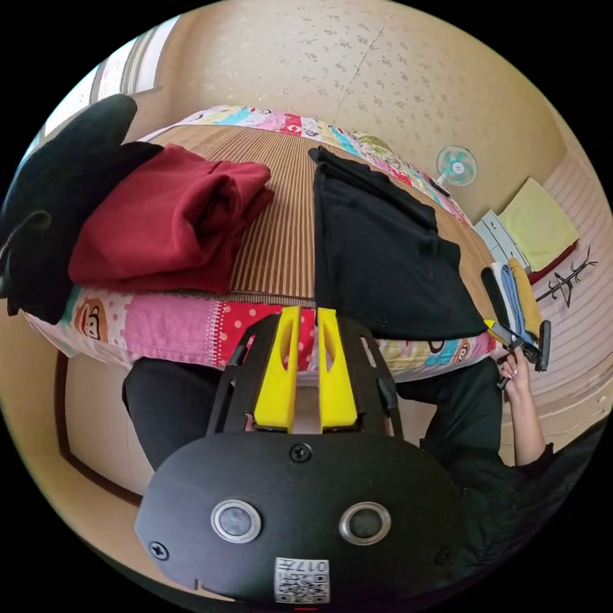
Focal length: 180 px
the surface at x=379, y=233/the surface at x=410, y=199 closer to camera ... the surface at x=379, y=233
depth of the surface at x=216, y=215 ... 168 millimetres
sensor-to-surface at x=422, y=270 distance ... 360 millimetres
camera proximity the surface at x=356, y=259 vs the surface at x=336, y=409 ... the surface at x=336, y=409
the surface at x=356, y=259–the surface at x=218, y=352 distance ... 254 millimetres
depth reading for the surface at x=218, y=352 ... 199 millimetres
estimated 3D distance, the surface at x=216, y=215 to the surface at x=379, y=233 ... 328 millimetres
